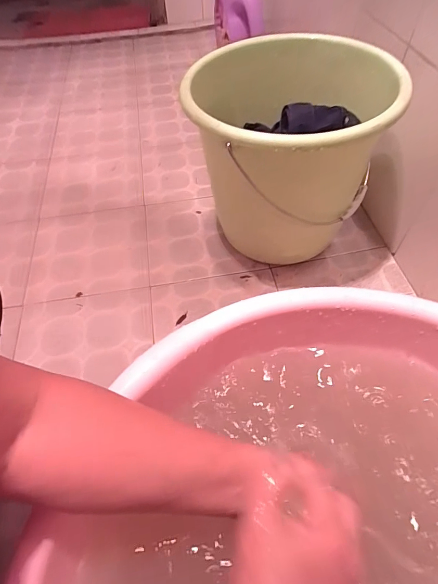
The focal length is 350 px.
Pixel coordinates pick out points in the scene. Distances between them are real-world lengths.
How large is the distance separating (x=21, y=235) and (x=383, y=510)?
2.663 feet

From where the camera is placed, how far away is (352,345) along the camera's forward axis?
42.6 cm

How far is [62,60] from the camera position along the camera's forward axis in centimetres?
127.4

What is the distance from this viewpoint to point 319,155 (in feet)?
1.441

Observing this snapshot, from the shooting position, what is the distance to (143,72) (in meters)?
1.236

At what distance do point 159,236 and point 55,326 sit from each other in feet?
0.933

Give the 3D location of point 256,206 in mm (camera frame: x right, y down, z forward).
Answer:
(61, -138, 556)

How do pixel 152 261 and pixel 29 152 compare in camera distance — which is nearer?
pixel 152 261

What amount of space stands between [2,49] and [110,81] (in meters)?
0.527

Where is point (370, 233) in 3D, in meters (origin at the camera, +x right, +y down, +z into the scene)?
(0.320, -0.123, 0.729)

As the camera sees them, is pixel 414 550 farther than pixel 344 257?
No

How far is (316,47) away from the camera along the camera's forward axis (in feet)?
1.937

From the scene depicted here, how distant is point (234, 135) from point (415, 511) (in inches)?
18.20

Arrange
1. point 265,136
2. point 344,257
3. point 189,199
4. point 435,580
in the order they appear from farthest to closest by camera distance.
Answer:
point 189,199 > point 344,257 > point 265,136 > point 435,580

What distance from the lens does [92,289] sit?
0.683m

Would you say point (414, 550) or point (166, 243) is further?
point (166, 243)

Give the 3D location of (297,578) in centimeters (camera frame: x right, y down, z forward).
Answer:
(5.0, 18.2, 22.0)

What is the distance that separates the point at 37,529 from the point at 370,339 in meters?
0.384

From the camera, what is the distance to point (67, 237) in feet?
2.505

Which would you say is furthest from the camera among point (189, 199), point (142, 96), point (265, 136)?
point (142, 96)

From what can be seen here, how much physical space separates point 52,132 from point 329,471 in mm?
1109

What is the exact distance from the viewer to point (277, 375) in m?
0.424

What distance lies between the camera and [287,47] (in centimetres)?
59.6
